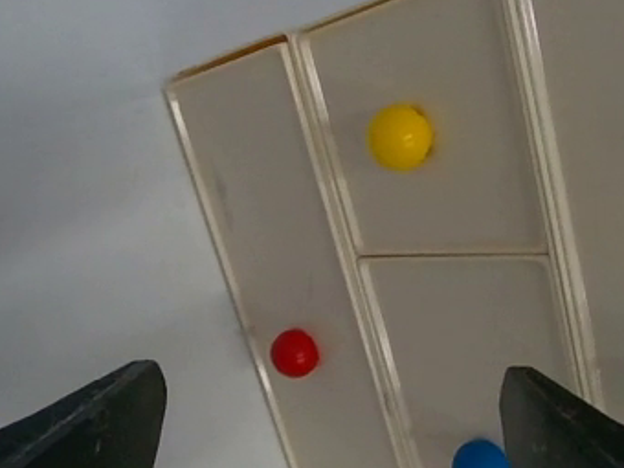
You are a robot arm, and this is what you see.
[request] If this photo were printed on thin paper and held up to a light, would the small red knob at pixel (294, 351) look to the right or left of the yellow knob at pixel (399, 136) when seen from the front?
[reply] left
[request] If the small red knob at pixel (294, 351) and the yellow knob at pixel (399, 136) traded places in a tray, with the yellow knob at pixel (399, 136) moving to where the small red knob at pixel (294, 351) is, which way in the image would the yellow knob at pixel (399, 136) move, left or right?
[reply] left
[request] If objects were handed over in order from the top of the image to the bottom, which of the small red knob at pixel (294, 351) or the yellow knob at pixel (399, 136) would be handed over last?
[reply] the small red knob
